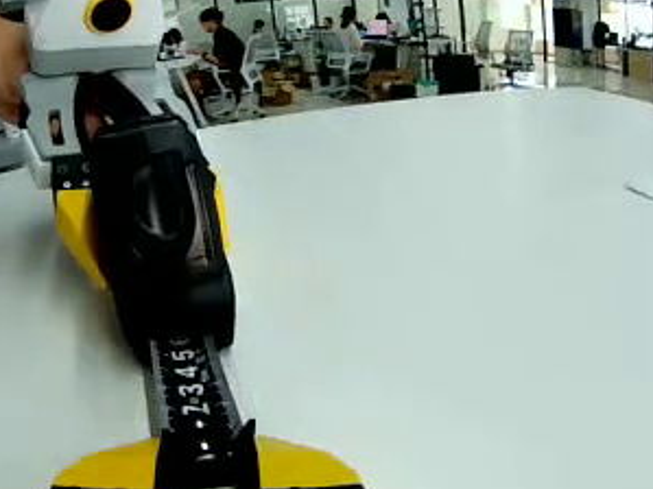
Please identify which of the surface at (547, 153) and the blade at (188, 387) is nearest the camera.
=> the blade at (188, 387)
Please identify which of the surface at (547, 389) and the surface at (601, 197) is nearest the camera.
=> the surface at (547, 389)
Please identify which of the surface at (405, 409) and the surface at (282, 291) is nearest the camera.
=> the surface at (405, 409)
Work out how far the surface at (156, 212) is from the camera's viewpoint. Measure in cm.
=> roughly 15.1 centimetres
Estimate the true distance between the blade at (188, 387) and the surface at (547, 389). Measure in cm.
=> roughly 12.1 centimetres
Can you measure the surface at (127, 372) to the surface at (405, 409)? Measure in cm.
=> roughly 10.1 centimetres
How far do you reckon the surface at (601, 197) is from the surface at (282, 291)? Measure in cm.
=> roughly 25.0 centimetres
